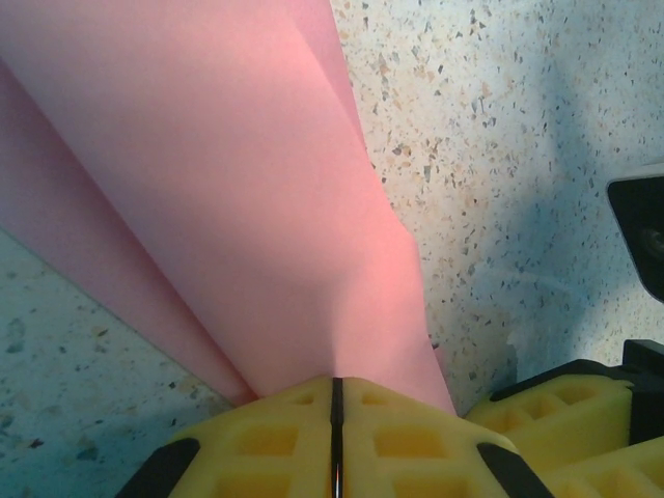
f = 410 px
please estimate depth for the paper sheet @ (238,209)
73mm
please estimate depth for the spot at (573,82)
147mm
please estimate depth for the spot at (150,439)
72mm
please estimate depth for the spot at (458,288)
120mm
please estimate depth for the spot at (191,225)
69mm
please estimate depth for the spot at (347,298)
90mm
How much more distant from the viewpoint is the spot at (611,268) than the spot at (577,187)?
29mm
